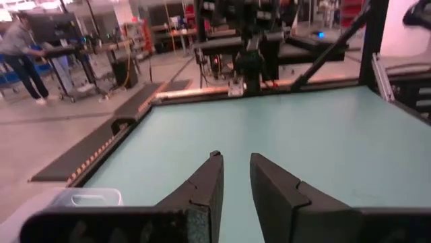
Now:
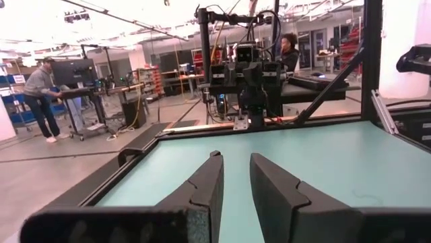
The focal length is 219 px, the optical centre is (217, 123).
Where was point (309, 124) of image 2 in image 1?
[306, 89]
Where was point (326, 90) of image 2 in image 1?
[325, 54]
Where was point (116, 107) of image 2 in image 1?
[106, 66]
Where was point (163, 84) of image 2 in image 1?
[153, 40]
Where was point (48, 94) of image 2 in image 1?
[30, 53]
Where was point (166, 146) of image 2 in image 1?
[160, 113]
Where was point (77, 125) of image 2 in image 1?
[66, 87]
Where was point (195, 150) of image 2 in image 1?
[190, 118]
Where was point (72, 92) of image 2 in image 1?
[56, 51]
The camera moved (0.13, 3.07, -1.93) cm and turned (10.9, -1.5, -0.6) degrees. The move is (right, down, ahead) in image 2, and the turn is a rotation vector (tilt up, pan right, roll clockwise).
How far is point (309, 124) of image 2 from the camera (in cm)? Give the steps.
Same point in image 1: (306, 89)
Lens distortion: small
Without the rotation = (306, 89) rotated by (-10.9, 1.5, 0.6) degrees = (312, 132)
Disparity in y = 132 - 124 = 8 px, too small to triangulate
Depth ≈ 85.3 cm
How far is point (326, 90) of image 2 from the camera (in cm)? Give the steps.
Same point in image 1: (325, 54)
Lens distortion: small
Without the rotation = (325, 54) rotated by (-10.9, 1.5, 0.6) degrees = (328, 98)
Disparity in y = 98 - 90 = 8 px, too small to triangulate
Depth ≈ 77.7 cm
